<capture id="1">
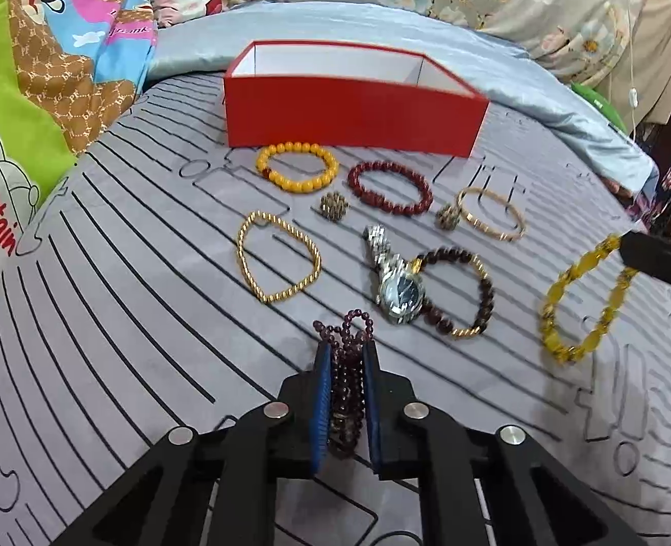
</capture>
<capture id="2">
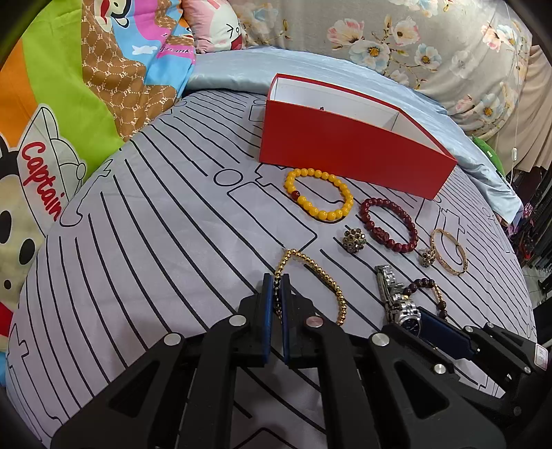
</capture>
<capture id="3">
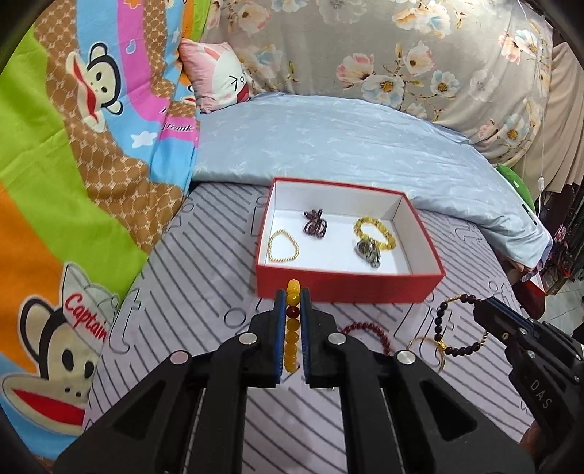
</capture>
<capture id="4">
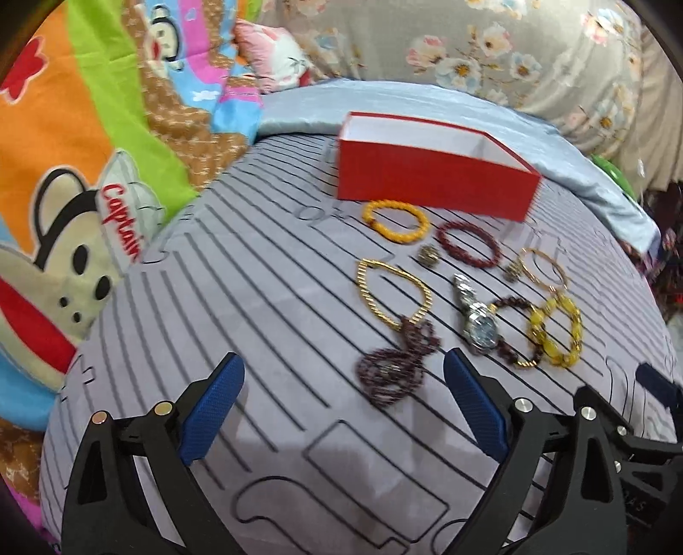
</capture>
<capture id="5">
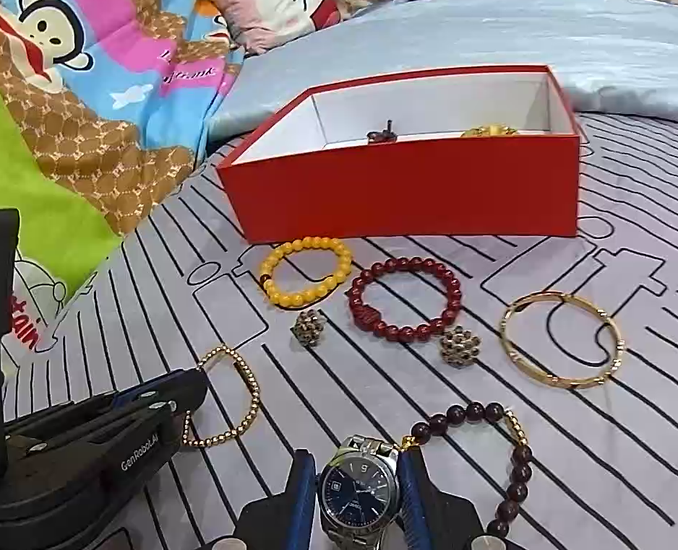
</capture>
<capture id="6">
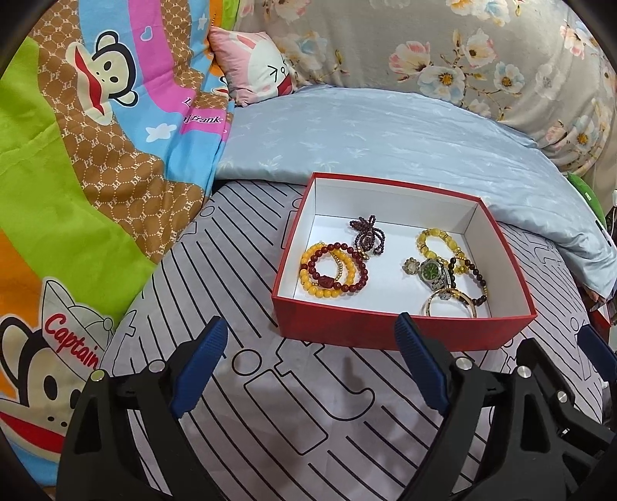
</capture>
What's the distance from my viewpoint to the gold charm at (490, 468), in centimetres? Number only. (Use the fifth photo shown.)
15.4
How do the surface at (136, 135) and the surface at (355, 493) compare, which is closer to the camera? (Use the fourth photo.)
surface at (355, 493)
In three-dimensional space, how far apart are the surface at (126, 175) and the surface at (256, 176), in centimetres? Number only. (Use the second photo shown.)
12.9
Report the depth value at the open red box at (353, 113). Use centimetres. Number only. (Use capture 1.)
23.0
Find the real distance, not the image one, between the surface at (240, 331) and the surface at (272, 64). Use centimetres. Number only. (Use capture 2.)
62.8
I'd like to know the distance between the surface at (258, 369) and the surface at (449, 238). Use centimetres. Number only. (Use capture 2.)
23.6
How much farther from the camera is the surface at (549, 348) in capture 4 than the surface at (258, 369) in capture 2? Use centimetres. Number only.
4.3
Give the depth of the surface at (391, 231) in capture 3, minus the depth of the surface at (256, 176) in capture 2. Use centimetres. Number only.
18.2
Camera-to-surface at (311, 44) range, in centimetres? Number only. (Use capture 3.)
74.0
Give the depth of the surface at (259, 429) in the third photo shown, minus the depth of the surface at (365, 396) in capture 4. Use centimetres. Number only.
2.6
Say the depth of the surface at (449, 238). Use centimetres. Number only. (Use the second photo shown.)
18.4
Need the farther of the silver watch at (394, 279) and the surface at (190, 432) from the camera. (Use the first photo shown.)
silver watch at (394, 279)
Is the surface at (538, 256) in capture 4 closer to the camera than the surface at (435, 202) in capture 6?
yep
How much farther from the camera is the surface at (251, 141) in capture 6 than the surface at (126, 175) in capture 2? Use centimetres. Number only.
26.3
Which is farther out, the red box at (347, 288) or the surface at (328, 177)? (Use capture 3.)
surface at (328, 177)
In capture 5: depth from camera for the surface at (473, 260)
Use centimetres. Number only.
24.9
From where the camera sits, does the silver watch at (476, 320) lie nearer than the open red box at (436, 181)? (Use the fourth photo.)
yep
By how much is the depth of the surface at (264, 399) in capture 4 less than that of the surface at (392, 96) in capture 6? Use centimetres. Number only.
65.2
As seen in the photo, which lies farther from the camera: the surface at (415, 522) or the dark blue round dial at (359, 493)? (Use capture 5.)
dark blue round dial at (359, 493)
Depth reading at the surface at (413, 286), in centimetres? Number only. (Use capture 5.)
24.6
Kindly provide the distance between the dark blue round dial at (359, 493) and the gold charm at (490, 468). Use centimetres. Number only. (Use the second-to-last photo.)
7.4
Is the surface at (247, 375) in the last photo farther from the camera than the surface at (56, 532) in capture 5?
yep
